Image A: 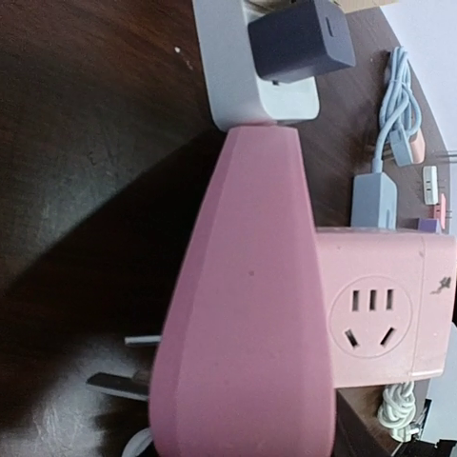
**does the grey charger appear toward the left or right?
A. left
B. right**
B

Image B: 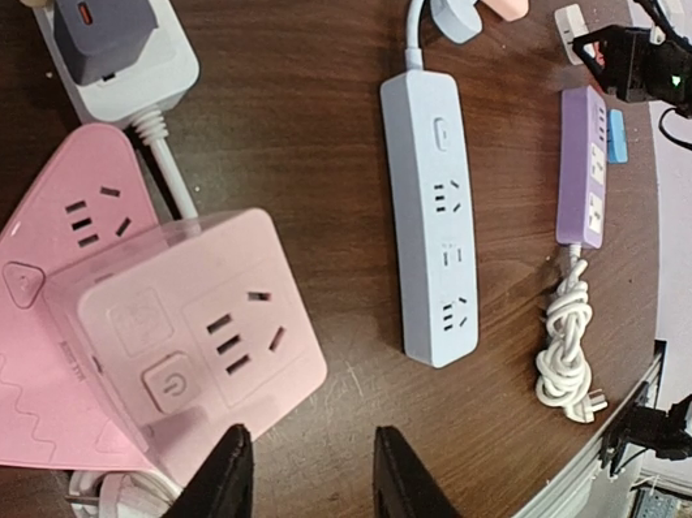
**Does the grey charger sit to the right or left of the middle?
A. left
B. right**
A

